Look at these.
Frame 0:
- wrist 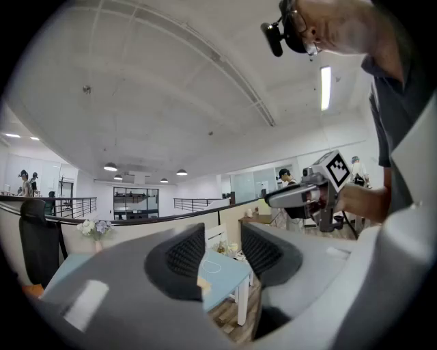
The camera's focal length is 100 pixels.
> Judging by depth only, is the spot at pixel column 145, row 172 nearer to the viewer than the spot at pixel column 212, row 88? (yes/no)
no
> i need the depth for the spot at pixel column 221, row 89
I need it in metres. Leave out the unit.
2.02
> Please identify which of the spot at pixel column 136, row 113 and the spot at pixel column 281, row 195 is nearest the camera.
spot at pixel column 281, row 195
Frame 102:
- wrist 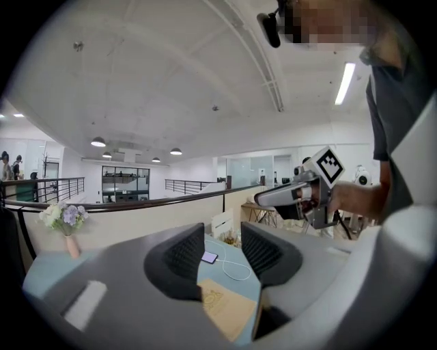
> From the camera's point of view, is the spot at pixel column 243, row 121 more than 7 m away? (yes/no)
no
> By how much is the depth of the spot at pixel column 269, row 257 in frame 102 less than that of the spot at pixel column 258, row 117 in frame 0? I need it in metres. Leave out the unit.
2.96
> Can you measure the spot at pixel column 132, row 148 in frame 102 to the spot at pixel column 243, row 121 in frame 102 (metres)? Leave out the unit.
6.19
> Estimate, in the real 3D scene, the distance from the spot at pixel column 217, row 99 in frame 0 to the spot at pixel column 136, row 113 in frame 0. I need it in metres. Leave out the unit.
2.49
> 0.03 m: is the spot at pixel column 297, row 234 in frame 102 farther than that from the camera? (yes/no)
yes
